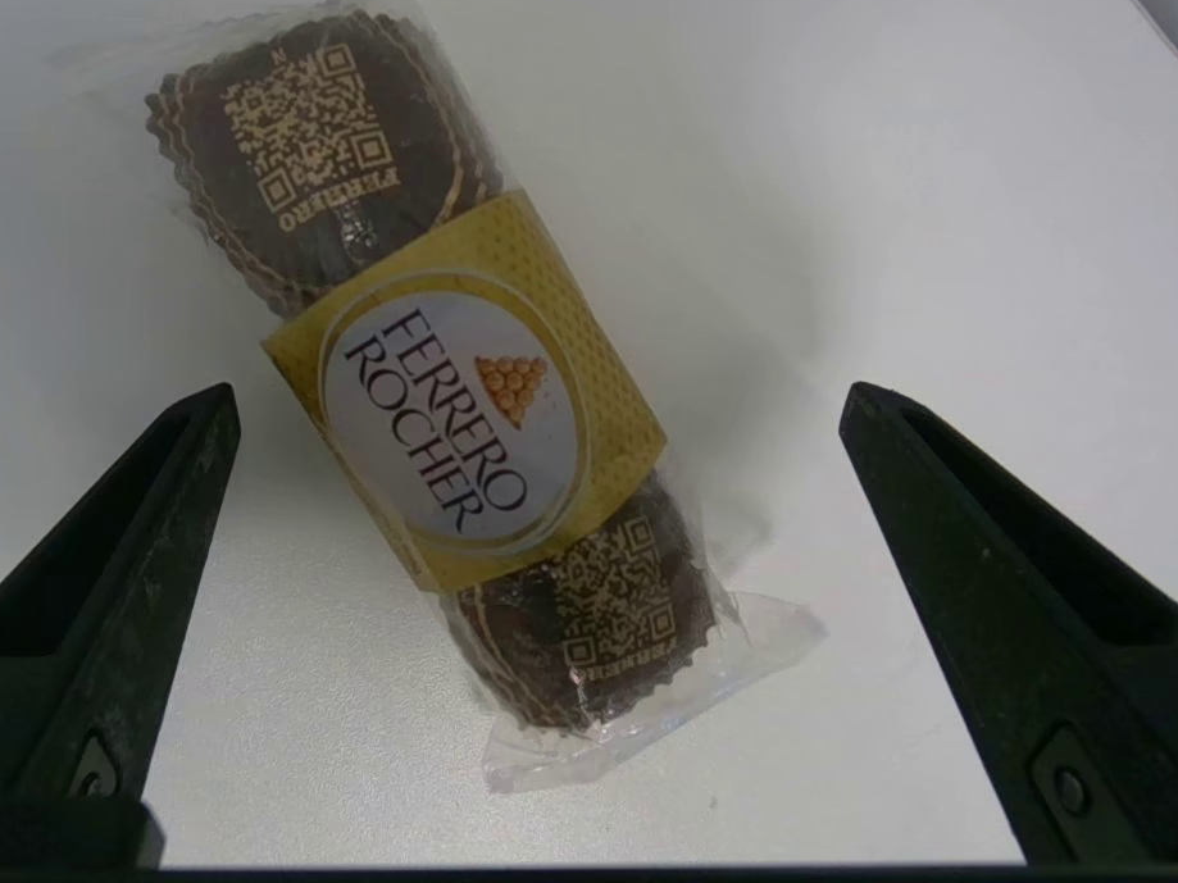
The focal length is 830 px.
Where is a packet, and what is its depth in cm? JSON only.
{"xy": [440, 349], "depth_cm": 10.4}
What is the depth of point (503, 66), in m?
0.136
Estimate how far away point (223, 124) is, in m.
0.105
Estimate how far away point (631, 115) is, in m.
0.140
